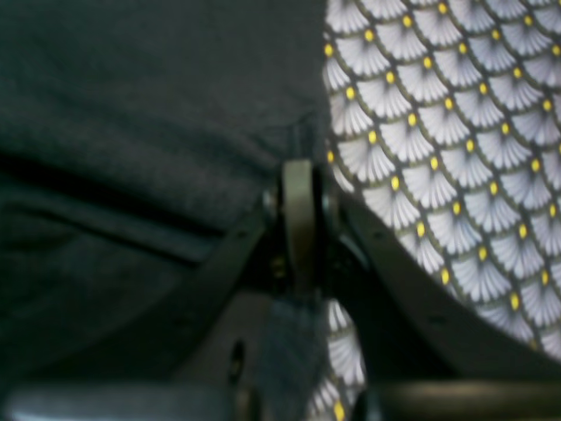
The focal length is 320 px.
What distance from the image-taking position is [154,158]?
0.487 feet

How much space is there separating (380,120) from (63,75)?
15.4 cm

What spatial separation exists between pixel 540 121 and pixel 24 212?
0.897ft

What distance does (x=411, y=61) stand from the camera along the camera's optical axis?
0.599 feet

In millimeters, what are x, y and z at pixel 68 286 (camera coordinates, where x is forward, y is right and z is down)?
(140, -86, 31)

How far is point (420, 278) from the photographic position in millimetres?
66

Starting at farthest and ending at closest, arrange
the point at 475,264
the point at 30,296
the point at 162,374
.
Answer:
the point at 475,264
the point at 30,296
the point at 162,374

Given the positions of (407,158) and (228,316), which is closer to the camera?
(228,316)

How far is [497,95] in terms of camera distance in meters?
0.184

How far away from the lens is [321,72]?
0.175m

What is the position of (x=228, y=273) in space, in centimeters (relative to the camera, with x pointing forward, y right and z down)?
(7.2, -1.1, 1.4)

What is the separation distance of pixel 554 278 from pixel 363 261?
167mm

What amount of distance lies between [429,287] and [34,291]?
150 millimetres

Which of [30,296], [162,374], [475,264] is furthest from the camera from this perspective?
[475,264]

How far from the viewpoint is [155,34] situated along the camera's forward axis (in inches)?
6.32

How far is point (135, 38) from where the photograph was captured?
159 mm

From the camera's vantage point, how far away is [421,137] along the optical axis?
0.176m

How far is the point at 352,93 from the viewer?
0.176 meters

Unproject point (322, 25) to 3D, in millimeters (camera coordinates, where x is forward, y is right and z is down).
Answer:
(181, 25, -106)

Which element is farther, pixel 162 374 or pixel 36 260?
pixel 36 260

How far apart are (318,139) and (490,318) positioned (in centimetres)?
13.3

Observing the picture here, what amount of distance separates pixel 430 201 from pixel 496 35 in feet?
0.399

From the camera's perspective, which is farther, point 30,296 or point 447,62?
point 447,62
